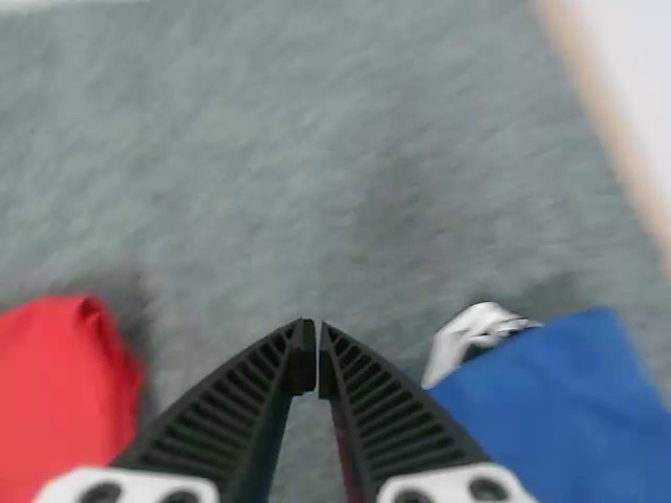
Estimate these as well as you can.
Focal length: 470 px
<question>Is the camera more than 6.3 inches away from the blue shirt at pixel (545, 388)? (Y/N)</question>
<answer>Y</answer>
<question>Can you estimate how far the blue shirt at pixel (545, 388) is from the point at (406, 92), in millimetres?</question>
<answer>Around 244 millimetres.</answer>
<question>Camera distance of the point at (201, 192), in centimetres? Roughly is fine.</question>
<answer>About 33 centimetres.</answer>
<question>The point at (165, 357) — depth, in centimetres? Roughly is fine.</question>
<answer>Maybe 30 centimetres.</answer>
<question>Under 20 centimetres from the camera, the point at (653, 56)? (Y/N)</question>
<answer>N</answer>
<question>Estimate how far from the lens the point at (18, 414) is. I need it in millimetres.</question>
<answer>268 millimetres.</answer>
